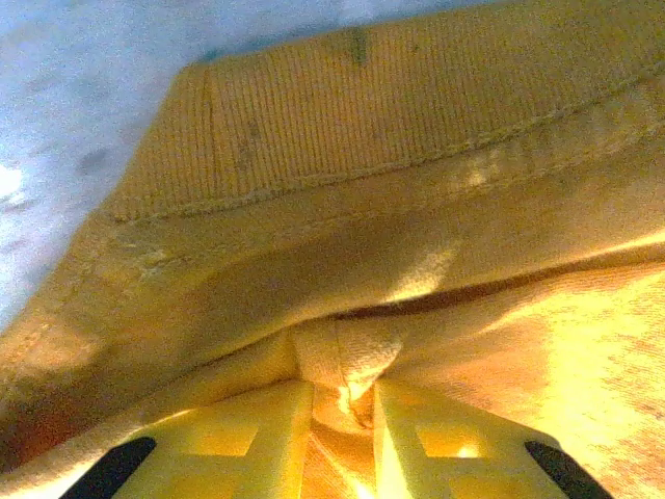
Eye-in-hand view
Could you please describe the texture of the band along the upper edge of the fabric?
The band has a ribbed texture with fine parallel lines.
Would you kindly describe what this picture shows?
A gripper with two fingers is pinching a fold of a yellow-orange garment that lies on a pale bluish surface.
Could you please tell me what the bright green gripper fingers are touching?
The gripper fingers are actually yellow, and they are pinching a fold of fabric.
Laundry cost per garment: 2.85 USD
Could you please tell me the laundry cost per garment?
2.85 USD
Which side of the fingers is the orange t-shirt at pixel 348,348 on, and how far over?
Right 0.2 cm.
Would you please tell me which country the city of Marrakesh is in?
Marrakesh is in Morocco.
